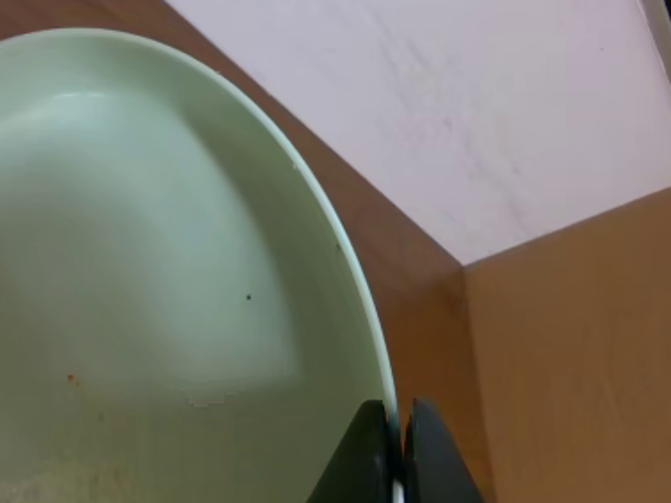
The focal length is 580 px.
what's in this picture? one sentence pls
A close-up of a pale green dish with a few dark and brownish specks, with dark gripper fingers at its rim and brown and whitish surfaces behind it.

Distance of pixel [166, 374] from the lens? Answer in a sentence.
The estimated depth of pixel [166, 374] from the camera is 12.3 centimeters.

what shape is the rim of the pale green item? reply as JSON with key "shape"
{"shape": "curved"}

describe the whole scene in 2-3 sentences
A pale green, round-edged dish fills the left side of the view, with some small dark and brownish marks on it. Two dark gripper fingers are at its rim near the bottom. Behind it are brown surfaces and a whitish, faintly mottled surface that meet at a corner.

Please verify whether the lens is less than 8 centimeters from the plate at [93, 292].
no

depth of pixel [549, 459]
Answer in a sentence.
The distance from the camera to pixel [549, 459] comes out to 70.4 centimeters.

